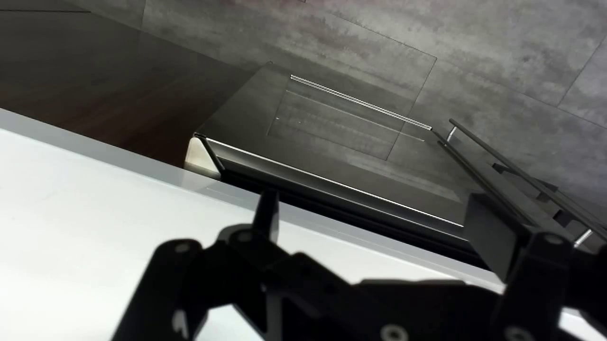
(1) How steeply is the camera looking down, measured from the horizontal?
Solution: roughly 66°
